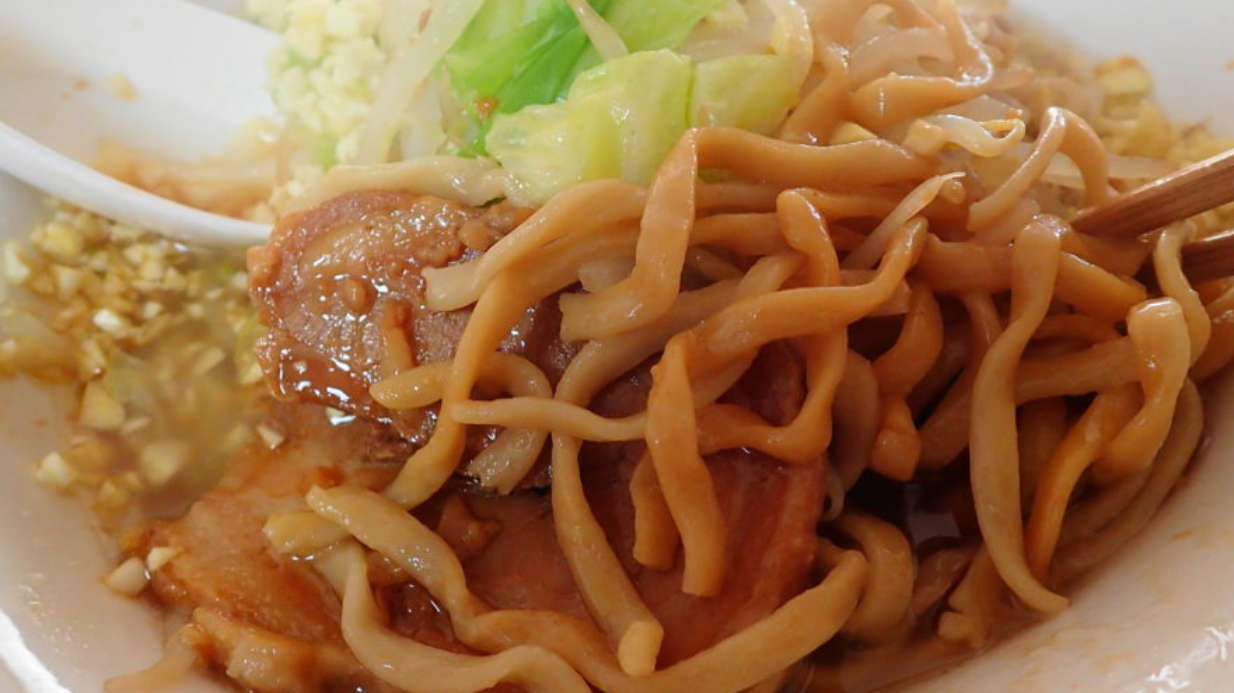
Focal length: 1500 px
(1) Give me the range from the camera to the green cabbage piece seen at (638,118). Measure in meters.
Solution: about 0.227 meters
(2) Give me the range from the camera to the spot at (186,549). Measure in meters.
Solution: about 0.227 meters
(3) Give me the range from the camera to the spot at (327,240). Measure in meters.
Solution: about 0.244 meters
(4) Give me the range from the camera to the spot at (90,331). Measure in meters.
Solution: about 0.263 meters
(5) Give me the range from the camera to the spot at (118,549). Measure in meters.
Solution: about 0.230 meters
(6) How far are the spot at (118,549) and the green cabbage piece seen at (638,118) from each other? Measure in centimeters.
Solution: about 10.3 centimeters
